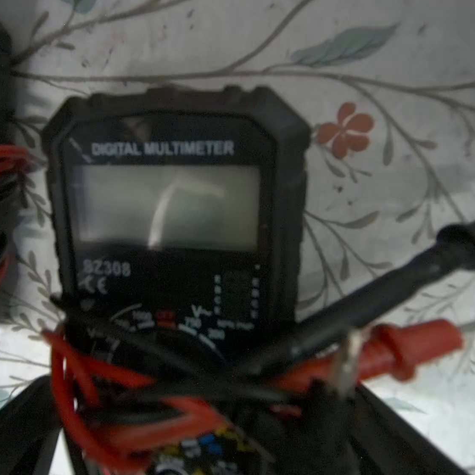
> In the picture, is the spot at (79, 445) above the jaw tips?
no
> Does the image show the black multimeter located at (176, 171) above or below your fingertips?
above
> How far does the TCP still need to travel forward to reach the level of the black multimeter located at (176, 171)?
6 mm
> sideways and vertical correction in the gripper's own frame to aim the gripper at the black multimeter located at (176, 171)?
left 6 mm, up 68 mm
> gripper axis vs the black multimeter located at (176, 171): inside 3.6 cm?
no
